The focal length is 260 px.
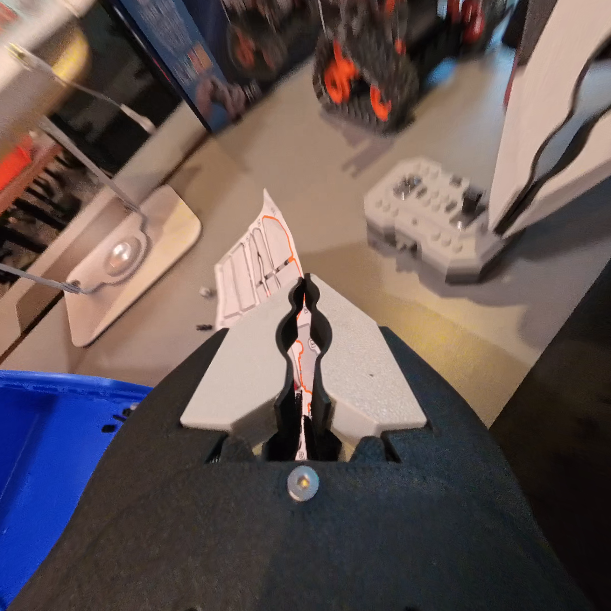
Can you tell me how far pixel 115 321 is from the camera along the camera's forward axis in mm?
321

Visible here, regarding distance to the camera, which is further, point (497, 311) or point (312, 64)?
point (312, 64)

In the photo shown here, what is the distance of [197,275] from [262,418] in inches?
10.43

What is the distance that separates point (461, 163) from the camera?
223mm

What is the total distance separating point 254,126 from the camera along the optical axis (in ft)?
1.240

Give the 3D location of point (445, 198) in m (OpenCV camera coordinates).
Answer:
(0.095, -0.073, 0.175)

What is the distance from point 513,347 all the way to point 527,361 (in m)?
0.010

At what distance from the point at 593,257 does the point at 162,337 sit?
1.191 feet

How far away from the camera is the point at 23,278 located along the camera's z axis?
471 millimetres

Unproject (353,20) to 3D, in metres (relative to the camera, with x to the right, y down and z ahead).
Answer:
(0.036, -0.215, 0.194)

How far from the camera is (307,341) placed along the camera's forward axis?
200mm

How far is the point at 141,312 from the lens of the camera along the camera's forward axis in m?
0.309

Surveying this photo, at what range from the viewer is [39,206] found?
264.8 cm

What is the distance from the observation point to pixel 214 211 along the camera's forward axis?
13.11 inches

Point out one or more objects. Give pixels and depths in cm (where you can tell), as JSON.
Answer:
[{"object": "black-and-orange brick model", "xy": [360, 76]}, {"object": "white sticker sheet", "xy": [251, 264], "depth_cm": 18.7}, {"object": "beige table", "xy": [330, 165], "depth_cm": 28.5}, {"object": "blue bin", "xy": [49, 446], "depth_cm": 27.2}]

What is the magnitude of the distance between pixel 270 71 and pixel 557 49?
1.347 feet

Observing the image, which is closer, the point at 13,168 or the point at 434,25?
the point at 434,25

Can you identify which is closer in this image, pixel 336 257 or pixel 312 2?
pixel 336 257
